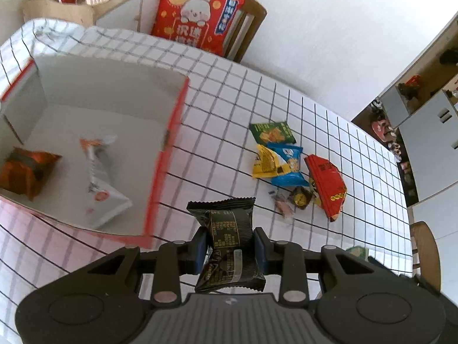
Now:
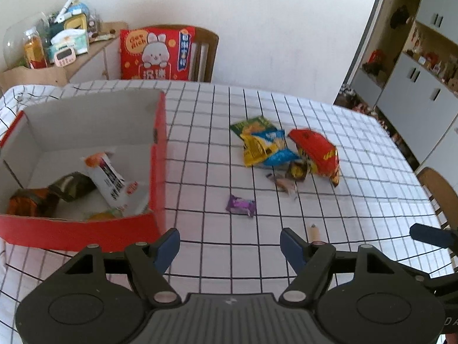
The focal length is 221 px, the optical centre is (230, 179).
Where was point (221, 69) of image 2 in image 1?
[258, 44]
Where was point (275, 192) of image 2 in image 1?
[272, 212]
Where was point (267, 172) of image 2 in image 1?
[271, 189]
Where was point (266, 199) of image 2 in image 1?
[261, 218]
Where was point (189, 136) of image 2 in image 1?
[205, 125]
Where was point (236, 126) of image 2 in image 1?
[256, 127]
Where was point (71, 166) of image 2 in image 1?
[75, 131]
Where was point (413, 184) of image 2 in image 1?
[404, 236]
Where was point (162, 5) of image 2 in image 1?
out of view
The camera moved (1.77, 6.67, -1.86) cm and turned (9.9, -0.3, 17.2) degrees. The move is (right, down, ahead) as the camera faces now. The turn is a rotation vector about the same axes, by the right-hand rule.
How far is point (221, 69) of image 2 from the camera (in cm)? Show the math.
Match in image 1: (258, 44)
Lens distortion: too large to triangulate
Estimated depth ≈ 108.0 cm
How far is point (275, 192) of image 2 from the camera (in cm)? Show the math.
Match in image 1: (272, 212)
Lens distortion: small
With the camera's turn undone = (272, 212) rotated by (-9.9, 0.3, -17.2) degrees = (289, 237)
Shift in y = 237 − 192 = 45 px
Pixels from centre = 237 − 179 = 58 px
Depth = (focal length × move down − pixels from centre × move ahead) ÷ shift = (221 × 6.67 − 58 × (-1.86)) ÷ 45 = (1474.07 − (-107.88)) ÷ 45 = 1581.95 ÷ 45 = 35.2 cm
